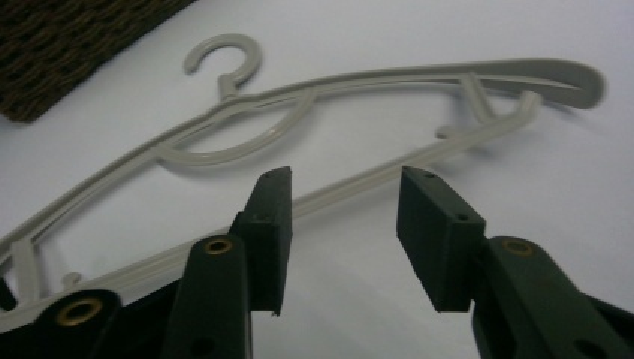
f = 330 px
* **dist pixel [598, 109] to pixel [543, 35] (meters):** 0.070
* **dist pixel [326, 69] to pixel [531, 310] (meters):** 0.224
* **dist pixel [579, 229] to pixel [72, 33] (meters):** 0.372
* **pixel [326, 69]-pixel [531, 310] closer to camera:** pixel [531, 310]
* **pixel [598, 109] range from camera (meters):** 0.204
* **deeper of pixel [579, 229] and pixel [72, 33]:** pixel [72, 33]
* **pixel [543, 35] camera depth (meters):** 0.235
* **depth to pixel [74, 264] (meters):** 0.209
